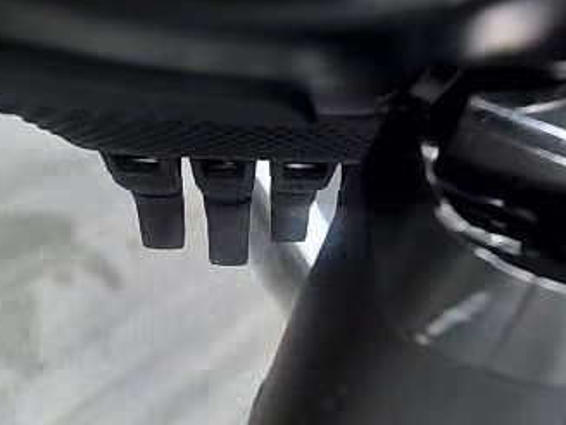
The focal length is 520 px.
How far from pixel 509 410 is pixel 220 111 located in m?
0.05

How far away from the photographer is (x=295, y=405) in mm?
84

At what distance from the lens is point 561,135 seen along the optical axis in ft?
0.20

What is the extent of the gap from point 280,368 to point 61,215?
20.16 inches

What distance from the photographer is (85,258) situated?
0.55 metres

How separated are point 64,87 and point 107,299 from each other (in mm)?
523

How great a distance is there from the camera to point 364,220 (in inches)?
2.87

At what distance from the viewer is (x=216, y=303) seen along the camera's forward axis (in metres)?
0.60

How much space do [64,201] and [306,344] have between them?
1.715 ft

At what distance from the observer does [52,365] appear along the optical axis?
521 mm

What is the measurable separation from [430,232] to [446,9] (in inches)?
0.96

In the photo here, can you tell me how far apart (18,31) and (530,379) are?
71mm

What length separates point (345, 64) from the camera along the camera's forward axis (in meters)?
0.06

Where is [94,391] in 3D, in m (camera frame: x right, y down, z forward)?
(-0.196, 0.186, 0.533)

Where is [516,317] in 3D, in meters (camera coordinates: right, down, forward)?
(0.027, 0.012, 0.060)

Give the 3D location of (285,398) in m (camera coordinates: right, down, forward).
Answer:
(0.000, 0.032, 0.087)

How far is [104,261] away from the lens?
0.56 metres

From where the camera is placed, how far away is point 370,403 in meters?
0.07
